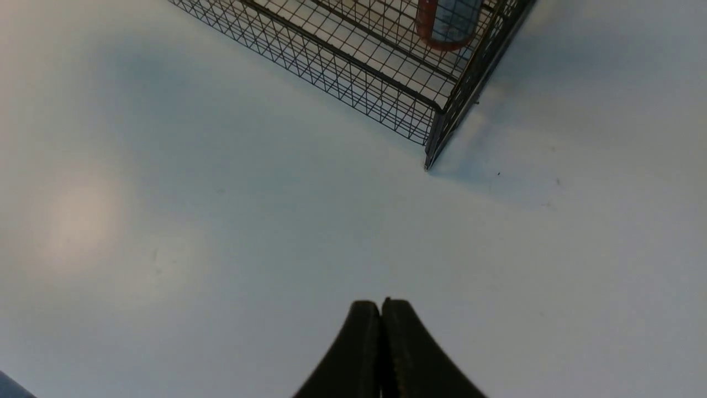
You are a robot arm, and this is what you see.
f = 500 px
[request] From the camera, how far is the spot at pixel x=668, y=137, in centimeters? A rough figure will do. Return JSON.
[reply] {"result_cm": 45}
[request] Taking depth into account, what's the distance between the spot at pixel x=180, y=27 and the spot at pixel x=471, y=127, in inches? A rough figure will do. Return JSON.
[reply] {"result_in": 11}
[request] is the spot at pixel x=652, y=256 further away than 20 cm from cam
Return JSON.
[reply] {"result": true}
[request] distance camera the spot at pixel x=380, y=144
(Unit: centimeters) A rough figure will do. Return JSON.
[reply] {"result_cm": 45}
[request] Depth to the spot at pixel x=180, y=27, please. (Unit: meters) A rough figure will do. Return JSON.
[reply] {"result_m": 0.48}
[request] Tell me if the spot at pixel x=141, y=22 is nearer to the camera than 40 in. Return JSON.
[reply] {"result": true}
